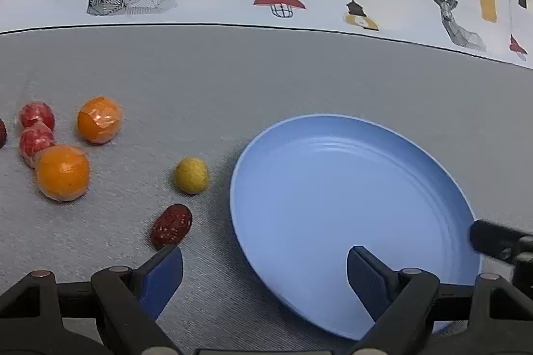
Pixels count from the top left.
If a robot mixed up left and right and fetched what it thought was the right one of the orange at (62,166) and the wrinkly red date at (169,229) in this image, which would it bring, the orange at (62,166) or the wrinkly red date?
the orange

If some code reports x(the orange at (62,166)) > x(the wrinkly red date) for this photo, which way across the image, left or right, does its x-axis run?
left

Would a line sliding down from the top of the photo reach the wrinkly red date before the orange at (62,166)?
no

